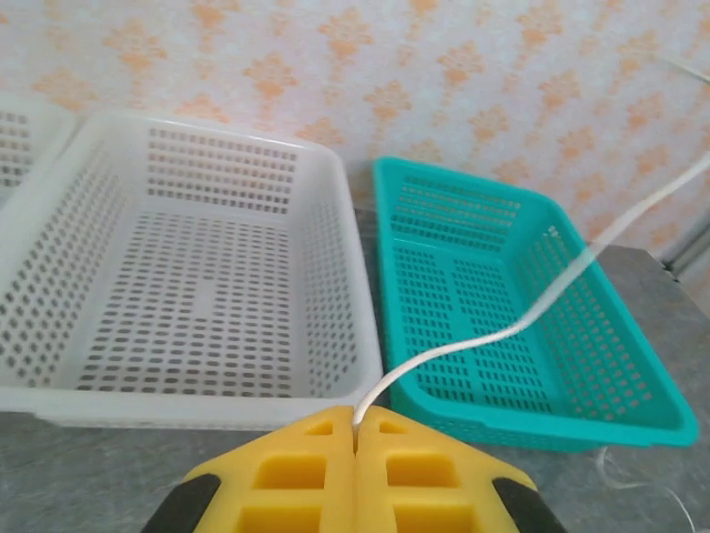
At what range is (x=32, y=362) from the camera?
30.7 centimetres

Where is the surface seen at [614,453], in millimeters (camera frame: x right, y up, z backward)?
(270, -189, -440)

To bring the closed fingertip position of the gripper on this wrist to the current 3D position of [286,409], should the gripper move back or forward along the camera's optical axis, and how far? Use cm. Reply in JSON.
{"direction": "forward", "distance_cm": 17.4}

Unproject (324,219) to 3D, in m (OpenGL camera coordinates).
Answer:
(-0.027, 0.052, -0.470)

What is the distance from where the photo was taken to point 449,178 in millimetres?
561

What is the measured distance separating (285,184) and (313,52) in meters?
0.151

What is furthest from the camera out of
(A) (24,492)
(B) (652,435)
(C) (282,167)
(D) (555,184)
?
(D) (555,184)

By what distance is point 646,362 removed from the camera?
1.299ft

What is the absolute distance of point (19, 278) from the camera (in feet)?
0.981

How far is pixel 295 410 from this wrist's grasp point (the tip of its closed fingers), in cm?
18.6

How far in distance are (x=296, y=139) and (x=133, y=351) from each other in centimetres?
29.2

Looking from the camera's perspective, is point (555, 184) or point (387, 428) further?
point (555, 184)

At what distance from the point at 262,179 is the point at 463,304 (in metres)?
0.288

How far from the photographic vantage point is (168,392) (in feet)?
1.172

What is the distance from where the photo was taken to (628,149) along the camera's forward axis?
2.077 feet

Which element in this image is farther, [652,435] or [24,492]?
[652,435]

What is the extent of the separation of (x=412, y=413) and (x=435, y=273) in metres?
0.254

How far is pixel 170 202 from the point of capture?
514mm

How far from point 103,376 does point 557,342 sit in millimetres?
459

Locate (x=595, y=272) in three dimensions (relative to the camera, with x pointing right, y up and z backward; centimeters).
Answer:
(27.2, -0.6, -48.0)

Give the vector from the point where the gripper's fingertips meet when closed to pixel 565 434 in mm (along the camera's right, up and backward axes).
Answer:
(154, -85, -217)

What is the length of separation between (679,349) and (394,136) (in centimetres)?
49.0

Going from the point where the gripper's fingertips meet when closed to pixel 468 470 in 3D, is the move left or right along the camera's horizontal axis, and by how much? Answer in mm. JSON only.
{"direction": "right", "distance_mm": 17}

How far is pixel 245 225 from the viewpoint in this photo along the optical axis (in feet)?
1.747

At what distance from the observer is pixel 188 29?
17.62 inches

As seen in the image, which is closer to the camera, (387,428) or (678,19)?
(387,428)

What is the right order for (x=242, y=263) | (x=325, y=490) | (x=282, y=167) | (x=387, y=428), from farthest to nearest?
(x=282, y=167)
(x=242, y=263)
(x=387, y=428)
(x=325, y=490)
